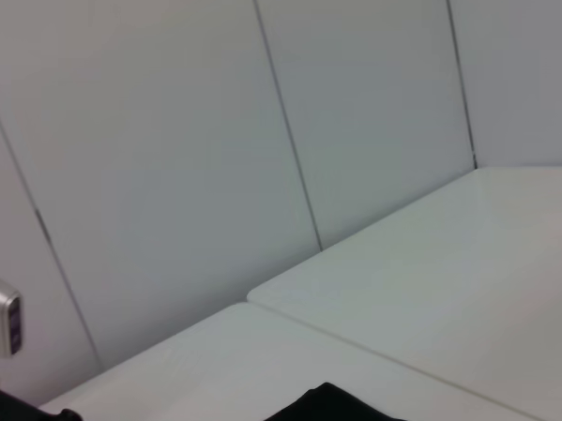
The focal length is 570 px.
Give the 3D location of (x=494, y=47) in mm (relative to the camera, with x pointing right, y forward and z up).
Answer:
(378, 1013, 289)

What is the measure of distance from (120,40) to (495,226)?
601 mm

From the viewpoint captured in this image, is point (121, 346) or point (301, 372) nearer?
point (301, 372)

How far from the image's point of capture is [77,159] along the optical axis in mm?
782

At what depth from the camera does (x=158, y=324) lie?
872 millimetres

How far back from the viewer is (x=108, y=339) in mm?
838

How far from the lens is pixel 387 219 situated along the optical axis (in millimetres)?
1024

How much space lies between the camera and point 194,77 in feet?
2.764

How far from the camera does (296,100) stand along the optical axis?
36.76 inches

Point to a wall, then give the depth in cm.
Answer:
[217,130], 87.3 cm

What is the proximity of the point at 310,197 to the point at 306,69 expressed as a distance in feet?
0.696

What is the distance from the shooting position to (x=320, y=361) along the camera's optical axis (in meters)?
0.637

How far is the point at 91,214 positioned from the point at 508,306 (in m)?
0.553

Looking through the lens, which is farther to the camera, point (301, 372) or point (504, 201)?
point (504, 201)

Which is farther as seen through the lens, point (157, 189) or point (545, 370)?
point (157, 189)

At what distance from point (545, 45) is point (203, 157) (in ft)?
1.938

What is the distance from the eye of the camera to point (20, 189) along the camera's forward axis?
0.753 m

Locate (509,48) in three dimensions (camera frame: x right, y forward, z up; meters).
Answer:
(0.397, 0.993, 0.281)
